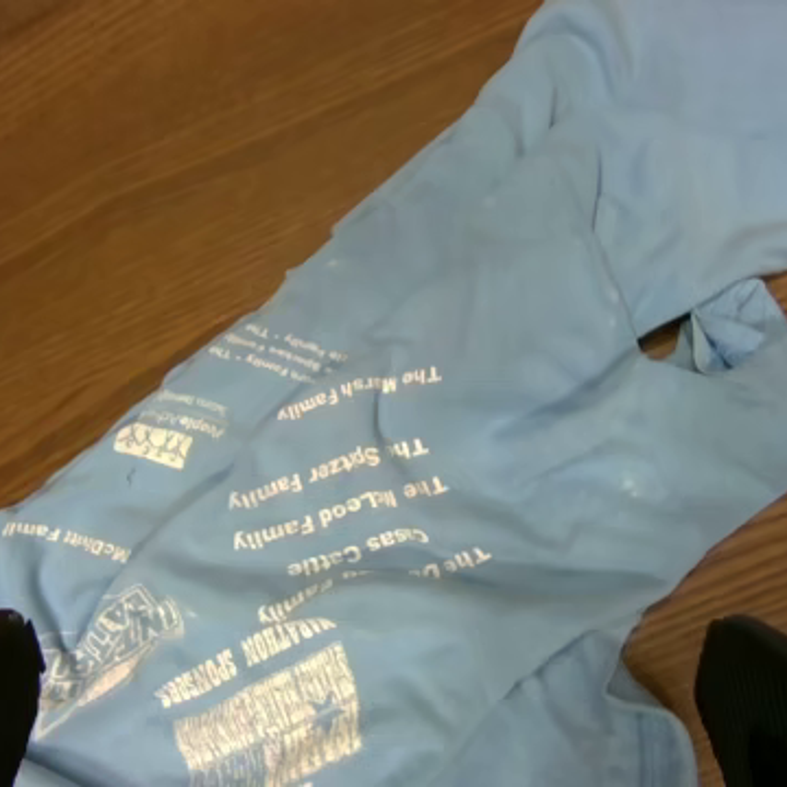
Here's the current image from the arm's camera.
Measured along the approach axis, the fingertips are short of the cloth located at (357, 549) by 198 mm.
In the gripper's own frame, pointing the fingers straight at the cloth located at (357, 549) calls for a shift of 6 mm to the left and 134 mm down.
